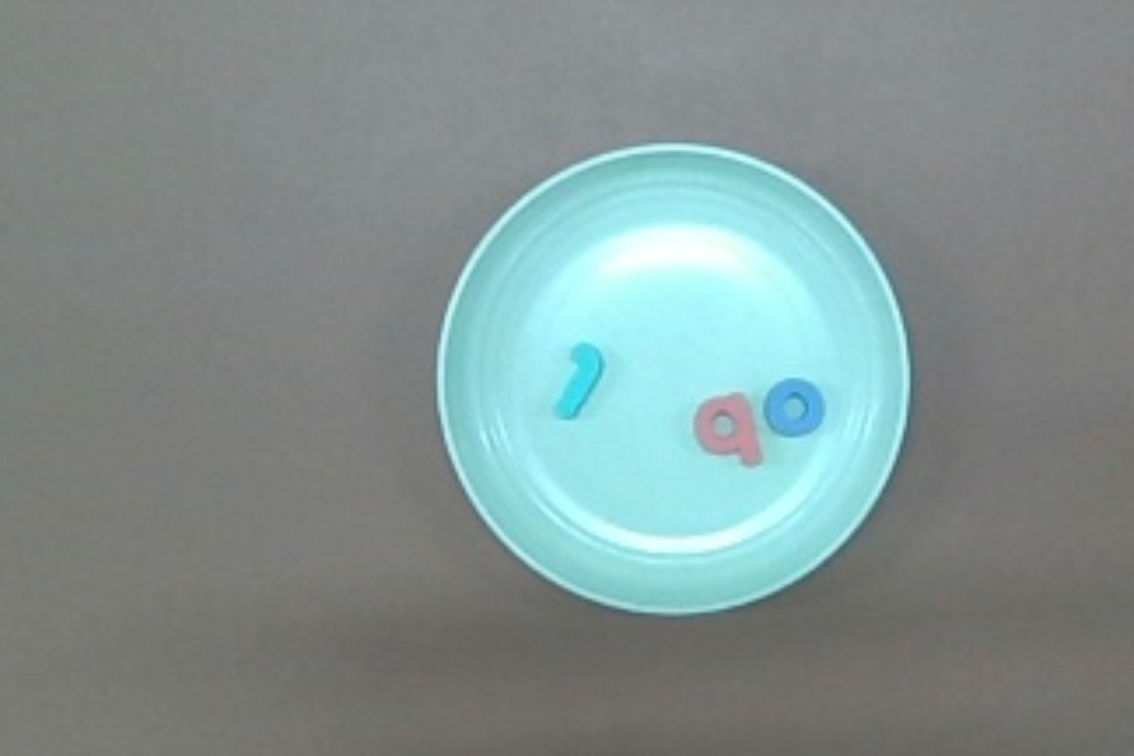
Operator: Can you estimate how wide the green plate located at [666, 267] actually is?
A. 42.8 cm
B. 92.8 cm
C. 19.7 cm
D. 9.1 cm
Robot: C
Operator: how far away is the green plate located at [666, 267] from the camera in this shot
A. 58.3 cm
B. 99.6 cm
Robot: A
